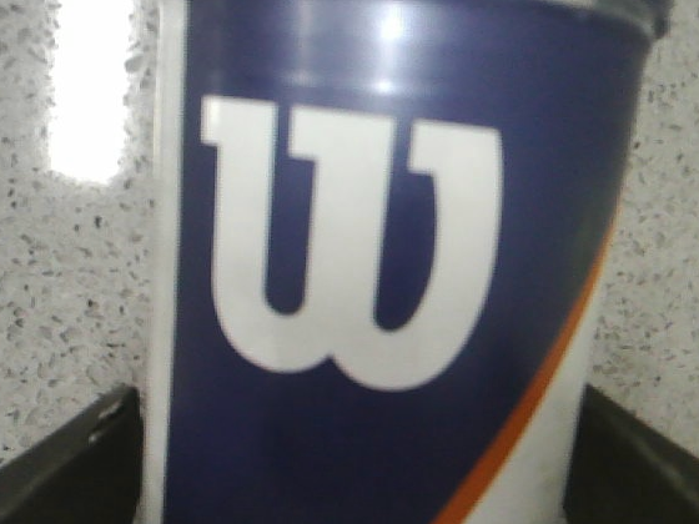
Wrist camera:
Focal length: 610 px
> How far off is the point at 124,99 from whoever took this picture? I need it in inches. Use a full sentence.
The point at 124,99 lies at roughly 5.0 inches from the camera.
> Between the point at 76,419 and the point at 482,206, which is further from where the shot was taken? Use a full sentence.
Between the point at 76,419 and the point at 482,206, the one that lies farther from the camera is the point at 76,419.
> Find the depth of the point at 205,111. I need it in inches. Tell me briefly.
The point at 205,111 sits 2.8 inches from the camera.
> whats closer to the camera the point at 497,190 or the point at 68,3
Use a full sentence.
Of the point at 497,190 and the point at 68,3, the lower depth value goes to the point at 497,190.
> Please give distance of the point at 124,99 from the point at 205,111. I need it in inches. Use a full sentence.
The Euclidean distance from the point at 124,99 to the point at 205,111 measures 2.6 inches.
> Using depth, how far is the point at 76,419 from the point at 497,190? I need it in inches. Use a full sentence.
From the point at 76,419 to the point at 497,190 it is 2.9 inches.
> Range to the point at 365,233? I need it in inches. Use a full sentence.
From the viewpoint of this photo, the point at 365,233 is 2.6 inches away.
